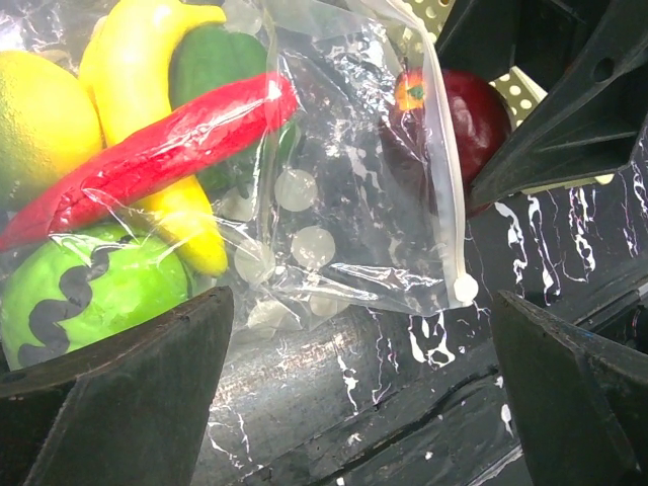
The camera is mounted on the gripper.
Input: distance camera the red chili
Reply in plain English.
Output: I'd estimate 204 mm.
Input: How wide is the red chili, so I know how far to open the claw? Reply in plain English.
Output: I'd put it at 26 mm.
Input: Judging from the image, how far is the bag near x=187, y=141 from the yellow banana near x=143, y=29? Reply in plain English.
Output: I'd say 71 mm.
